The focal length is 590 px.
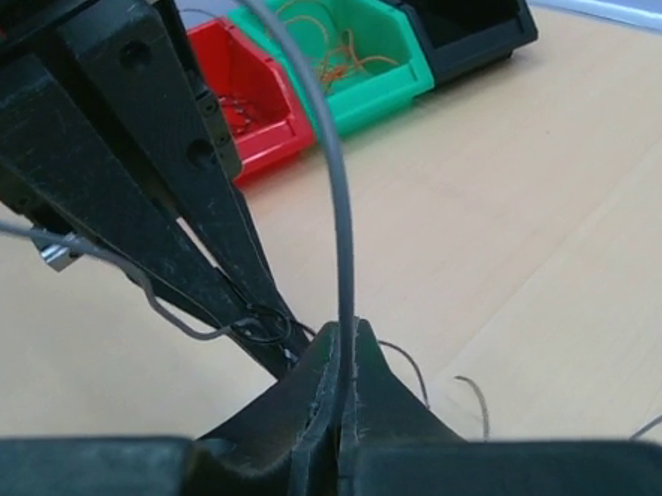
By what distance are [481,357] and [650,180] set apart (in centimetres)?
20.2

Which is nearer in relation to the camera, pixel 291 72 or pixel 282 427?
pixel 282 427

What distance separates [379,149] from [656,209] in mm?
226

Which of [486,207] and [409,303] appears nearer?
[409,303]

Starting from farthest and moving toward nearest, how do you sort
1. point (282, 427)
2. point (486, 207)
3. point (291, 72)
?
point (291, 72) → point (486, 207) → point (282, 427)

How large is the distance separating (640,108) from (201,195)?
0.448m

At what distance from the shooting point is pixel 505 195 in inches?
17.42

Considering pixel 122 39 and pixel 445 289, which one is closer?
pixel 122 39

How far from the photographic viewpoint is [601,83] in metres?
0.522

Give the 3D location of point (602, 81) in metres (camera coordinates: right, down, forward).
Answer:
(0.247, -0.151, 0.524)

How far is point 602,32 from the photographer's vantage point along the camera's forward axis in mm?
586

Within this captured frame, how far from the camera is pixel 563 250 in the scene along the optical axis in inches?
15.46

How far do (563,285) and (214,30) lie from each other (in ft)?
1.318

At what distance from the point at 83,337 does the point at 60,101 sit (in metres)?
0.317

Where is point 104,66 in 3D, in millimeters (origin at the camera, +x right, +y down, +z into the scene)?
(-54, -43, 144)

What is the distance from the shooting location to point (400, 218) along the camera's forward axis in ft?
1.467

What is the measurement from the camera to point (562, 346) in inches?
13.44

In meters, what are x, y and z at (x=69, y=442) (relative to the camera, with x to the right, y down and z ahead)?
(-0.015, 0.011, 0.035)

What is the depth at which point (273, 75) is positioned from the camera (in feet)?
1.608

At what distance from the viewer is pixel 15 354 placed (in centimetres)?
42.4

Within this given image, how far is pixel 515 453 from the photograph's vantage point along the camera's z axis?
0.107ft

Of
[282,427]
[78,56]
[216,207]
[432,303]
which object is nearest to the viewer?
[282,427]

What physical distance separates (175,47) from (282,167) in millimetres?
349
